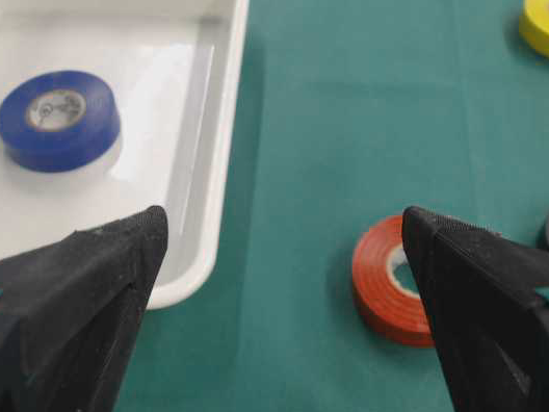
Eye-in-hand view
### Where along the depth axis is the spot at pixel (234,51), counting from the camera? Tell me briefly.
Measured from the camera, the spot at pixel (234,51) is 0.430 m away.

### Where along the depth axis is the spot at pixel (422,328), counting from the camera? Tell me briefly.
Measured from the camera, the spot at pixel (422,328) is 0.335 m away.

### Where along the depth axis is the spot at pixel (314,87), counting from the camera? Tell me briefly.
Measured from the camera, the spot at pixel (314,87) is 0.465 m away.

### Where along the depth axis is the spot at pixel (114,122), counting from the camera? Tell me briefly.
Measured from the camera, the spot at pixel (114,122) is 0.428 m away.

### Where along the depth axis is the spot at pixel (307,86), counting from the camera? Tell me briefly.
Measured from the camera, the spot at pixel (307,86) is 0.466 m away.

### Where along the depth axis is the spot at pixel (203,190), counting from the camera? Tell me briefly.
Measured from the camera, the spot at pixel (203,190) is 0.381 m away.

